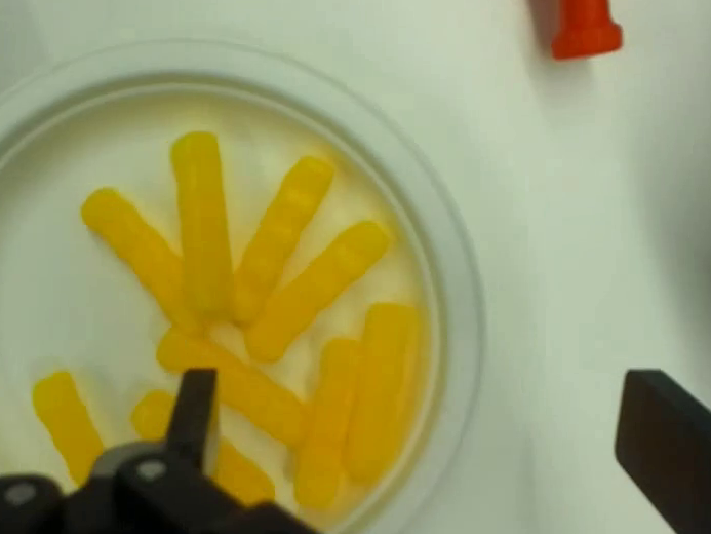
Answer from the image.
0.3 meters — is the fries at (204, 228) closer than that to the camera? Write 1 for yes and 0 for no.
1
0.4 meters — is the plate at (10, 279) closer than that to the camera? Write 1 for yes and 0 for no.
1
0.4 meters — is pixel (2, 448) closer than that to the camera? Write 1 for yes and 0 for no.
1
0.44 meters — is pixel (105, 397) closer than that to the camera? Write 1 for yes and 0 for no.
1
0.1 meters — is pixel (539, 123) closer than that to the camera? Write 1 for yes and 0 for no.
0
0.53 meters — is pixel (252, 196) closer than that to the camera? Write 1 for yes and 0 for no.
1
